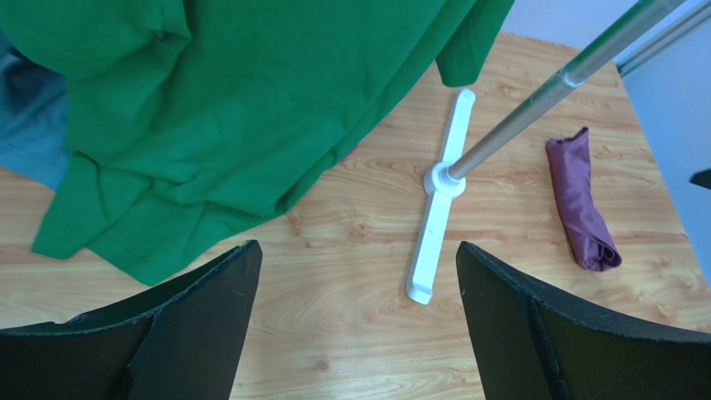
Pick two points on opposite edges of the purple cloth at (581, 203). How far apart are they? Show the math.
Actual span ≈ 23.3 cm
Endpoints: (565, 139), (599, 270)
Apparent span = √((599 − 565)² + (270 − 139)²) = 135 px
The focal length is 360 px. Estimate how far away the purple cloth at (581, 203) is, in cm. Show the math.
Depth = focal length × actual span / apparent span = 360 × 23.3 / 135 = 62.1 cm
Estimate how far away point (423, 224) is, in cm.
50.4
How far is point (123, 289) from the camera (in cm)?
37.1
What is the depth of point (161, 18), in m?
0.249
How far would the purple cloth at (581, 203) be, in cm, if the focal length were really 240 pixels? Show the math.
Depth = focal length × actual span / apparent span = 240 × 23.3 / 135 = 41.4 cm
